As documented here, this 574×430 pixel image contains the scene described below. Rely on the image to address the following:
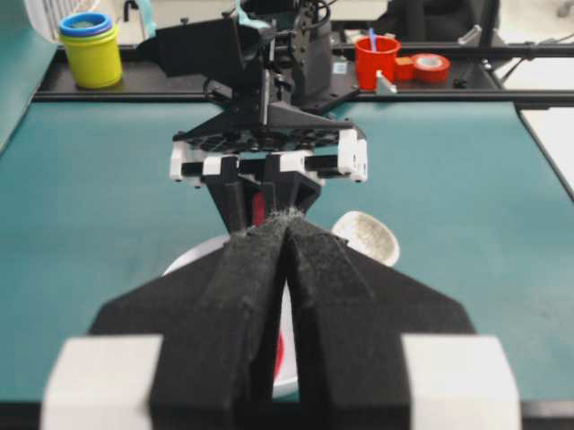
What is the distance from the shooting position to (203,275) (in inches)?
2.83

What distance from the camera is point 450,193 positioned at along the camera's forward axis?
2.061 feet

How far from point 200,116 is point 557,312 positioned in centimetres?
49.3

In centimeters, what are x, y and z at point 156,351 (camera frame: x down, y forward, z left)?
(1.3, 5.5, 1.2)

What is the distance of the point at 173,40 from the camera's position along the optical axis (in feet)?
1.21

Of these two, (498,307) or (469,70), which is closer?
(498,307)

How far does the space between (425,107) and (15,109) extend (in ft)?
1.79

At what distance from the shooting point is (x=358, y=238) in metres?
0.54

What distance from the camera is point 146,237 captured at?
0.57m

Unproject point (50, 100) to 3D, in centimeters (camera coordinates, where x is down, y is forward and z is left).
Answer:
(-15.4, 79.3, 31.5)

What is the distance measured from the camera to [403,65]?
862mm

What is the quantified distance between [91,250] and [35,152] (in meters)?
0.21

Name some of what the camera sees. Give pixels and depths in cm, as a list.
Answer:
- small speckled cream dish [367,234]: 54.4 cm
- yellow cup [89,50]: 80.5 cm
- red cup [376,57]: 83.2 cm

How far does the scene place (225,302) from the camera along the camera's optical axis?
2.54 inches

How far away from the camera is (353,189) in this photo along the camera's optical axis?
0.63 metres

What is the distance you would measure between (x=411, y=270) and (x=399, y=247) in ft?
0.10

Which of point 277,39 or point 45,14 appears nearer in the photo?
point 277,39

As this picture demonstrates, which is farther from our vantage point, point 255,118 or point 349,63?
point 349,63
